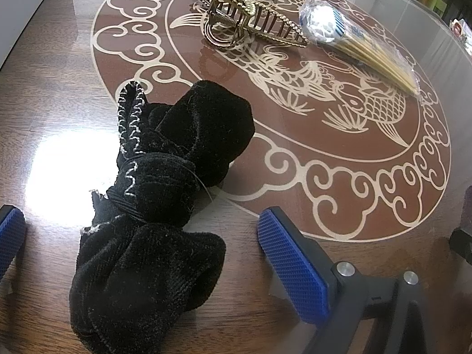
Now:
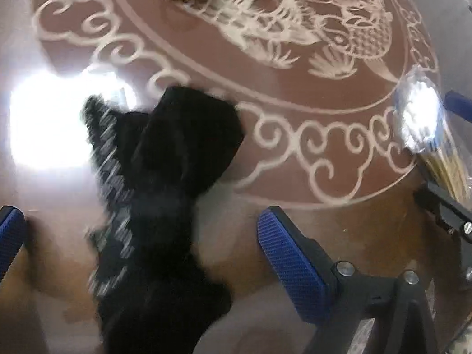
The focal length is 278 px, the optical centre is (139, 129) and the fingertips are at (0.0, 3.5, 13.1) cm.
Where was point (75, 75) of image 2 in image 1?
[118, 82]
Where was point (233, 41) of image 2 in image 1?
[258, 85]
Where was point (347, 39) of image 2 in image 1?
[361, 103]
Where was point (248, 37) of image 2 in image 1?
[271, 85]
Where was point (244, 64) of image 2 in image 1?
[265, 105]
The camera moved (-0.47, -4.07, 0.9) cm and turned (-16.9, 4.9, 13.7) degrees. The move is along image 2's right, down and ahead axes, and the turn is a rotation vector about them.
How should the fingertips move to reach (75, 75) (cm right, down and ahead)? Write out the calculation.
Same point in image 1: (118, 82)
Lens distortion: small
Without the rotation = (118, 82) rotated by (16.9, -4.9, -13.7) degrees = (68, 0)
Parallax in y = 0 - 75 = -75 px
Pixels from centre = 0 - 129 = -129 px
Depth = (focal length · move down - pixels from centre · move ahead) / parallax = (278 · (-4.07) - (-129) · 0.9) / (-75) = (-1131.46 - (-116.1)) / (-75) = -1015.36 / (-75) = 13.5 cm
Right of the camera = (x - centre x) · depth / focal length = (75 - 139) · 13.5 / 278 = -3.1 cm
Down from the camera = (y - centre y) · depth / focal length = (75 - 129) · 13.5 / 278 = -2.6 cm
Offset = (right, down, depth) - fingertips = (-3.1, -2.6, 13.5) - (0.0, 3.5, 13.1) = (-3.1, -6.1, 0.4) cm
Between the fingers? no
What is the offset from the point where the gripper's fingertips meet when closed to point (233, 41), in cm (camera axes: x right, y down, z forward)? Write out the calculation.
Same point in image 1: (258, 85)
Lens distortion: noticeable, but triangulation still works here
Without the rotation = (258, 85) rotated by (16.9, -4.9, -13.7) degrees = (217, -30)
Parallax in y = -30 - 41 = -71 px
Pixels from centre = -30 - 129 = -159 px
Depth = (focal length · move down - pixels from centre · move ahead) / parallax = (278 · (-4.07) - (-159) · 0.9) / (-71) = (-1131.46 - (-143.1)) / (-71) = -988.36 / (-71) = 13.9 cm
Right of the camera ≈ 5.0 cm
Down from the camera ≈ -4.8 cm
Offset = (right, down, depth) - fingertips = (5.0, -4.8, 13.9) - (0.0, 3.5, 13.1) = (5.0, -8.3, 0.8) cm
Between the fingers? no
